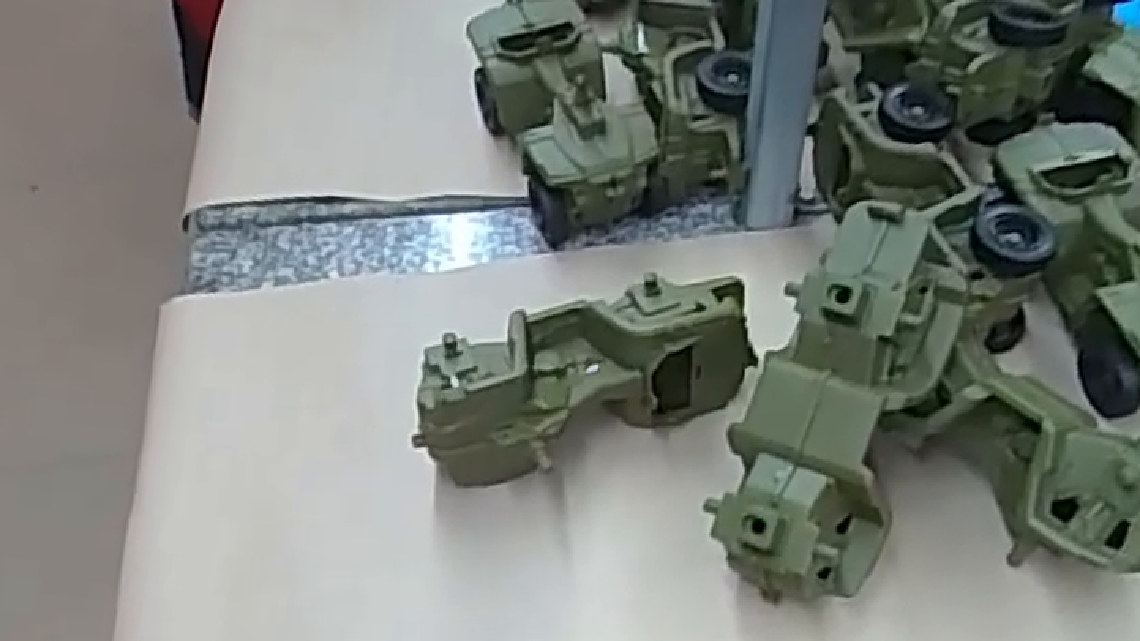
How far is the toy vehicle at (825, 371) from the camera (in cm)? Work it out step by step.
Edges: (906, 207), (767, 597)
Physical size ≈ 19.7 cm
Size in the image = √((906 - 767)² + (597 - 207)²) = 414 px
Focal length ≈ 1170 px
Depth = focal length · physical size / size in the image = 1170 · 19.7 / 414 = 55.7 cm
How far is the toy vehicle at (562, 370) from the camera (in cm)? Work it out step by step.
Edges: (411, 438), (747, 331)
Physical size ≈ 18.6 cm
Size in the image = √((747 - 411)² + (438 - 331)²) = 353 px
Depth = focal length · physical size / size in the image = 1170 · 18.6 / 353 = 61.6 cm
